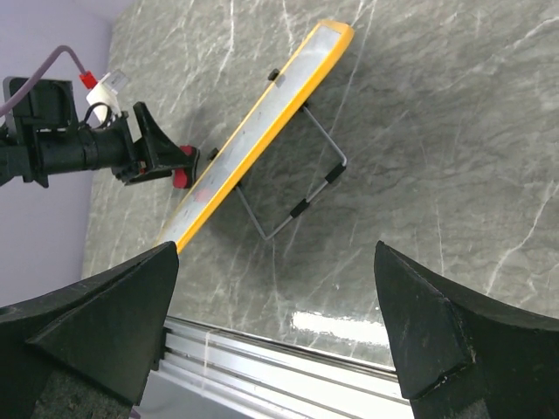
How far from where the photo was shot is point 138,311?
11.1 centimetres

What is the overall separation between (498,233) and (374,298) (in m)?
0.134

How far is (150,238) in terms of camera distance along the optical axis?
63.8cm

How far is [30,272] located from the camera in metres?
0.747

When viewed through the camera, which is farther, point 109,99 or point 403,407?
point 109,99

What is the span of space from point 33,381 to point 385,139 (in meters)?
0.365

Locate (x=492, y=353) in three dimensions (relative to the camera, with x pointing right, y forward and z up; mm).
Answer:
(38, 62, -27)

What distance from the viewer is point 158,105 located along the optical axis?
0.687m

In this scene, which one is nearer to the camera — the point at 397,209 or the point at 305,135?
the point at 397,209

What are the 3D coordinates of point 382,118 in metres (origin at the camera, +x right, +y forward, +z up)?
(0.107, 0.383, 0.100)

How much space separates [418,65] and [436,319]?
349 mm

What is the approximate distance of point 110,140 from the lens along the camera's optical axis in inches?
18.89

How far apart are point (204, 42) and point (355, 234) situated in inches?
18.21

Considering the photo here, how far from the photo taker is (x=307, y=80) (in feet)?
0.629

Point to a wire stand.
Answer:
(300, 209)

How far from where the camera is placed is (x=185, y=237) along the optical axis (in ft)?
0.814

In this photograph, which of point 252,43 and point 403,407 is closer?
point 403,407

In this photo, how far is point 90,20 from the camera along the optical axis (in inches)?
34.57
